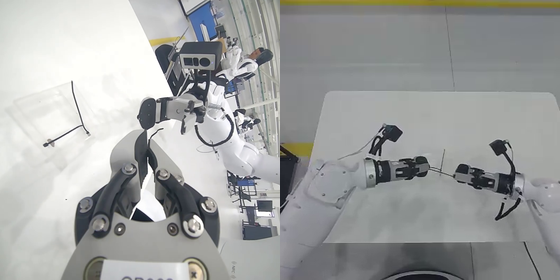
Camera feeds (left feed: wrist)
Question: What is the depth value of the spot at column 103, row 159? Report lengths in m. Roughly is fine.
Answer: About 0.28 m

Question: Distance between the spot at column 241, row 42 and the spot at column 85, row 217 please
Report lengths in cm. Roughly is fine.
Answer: About 641 cm

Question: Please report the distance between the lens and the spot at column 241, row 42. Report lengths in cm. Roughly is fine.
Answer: About 400 cm

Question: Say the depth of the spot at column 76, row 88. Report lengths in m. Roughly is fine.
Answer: About 0.26 m

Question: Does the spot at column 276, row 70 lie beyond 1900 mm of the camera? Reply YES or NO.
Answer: YES

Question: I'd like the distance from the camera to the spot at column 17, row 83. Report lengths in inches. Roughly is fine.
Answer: About 7 in

